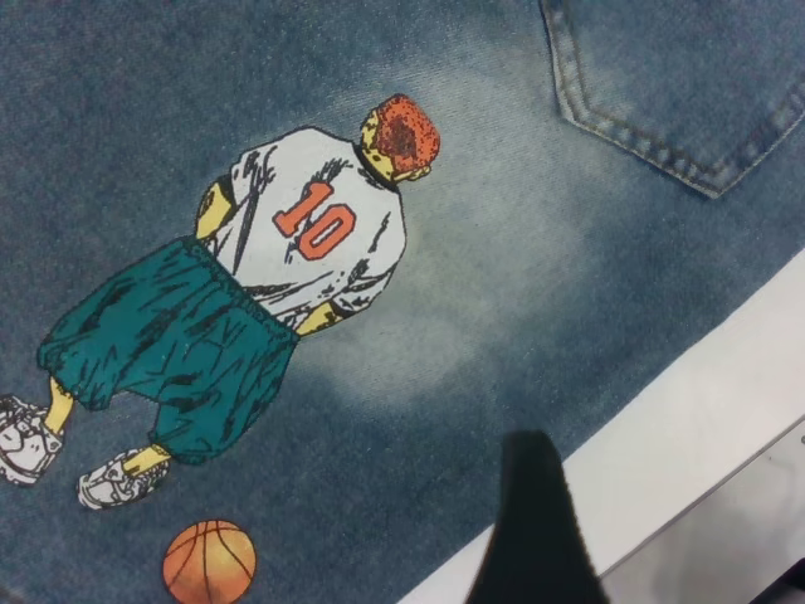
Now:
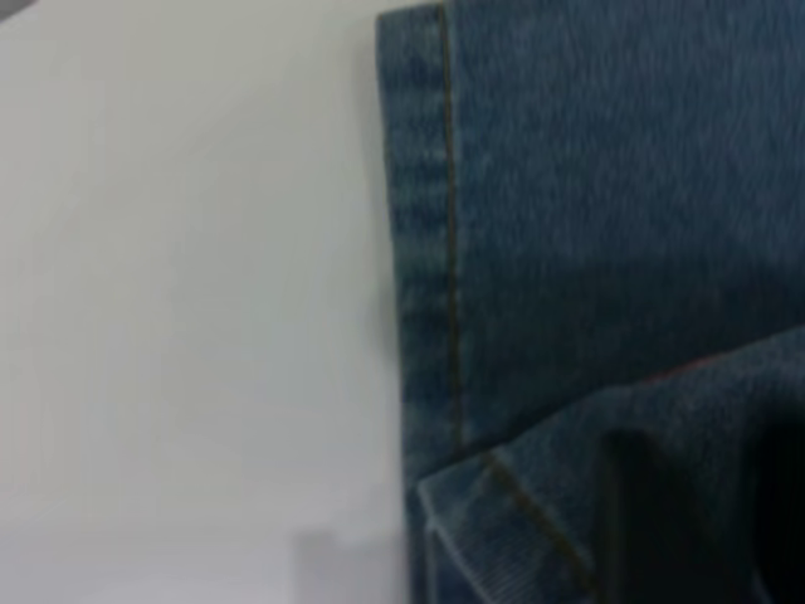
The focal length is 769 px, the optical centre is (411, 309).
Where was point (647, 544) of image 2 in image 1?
on the gripper
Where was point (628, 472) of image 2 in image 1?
on the gripper
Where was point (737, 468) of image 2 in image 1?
on the gripper
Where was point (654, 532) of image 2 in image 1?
on the gripper
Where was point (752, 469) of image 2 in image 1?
on the gripper
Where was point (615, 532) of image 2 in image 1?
on the gripper
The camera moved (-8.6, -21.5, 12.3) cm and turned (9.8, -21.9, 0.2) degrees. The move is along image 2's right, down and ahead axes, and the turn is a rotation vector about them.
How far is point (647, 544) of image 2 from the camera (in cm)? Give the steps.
In image 1: it moves with the camera, so can't triangulate
Estimated depth ≈ 9.2 cm
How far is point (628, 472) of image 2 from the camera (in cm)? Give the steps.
In image 1: it moves with the camera, so can't triangulate
Estimated depth ≈ 10.9 cm
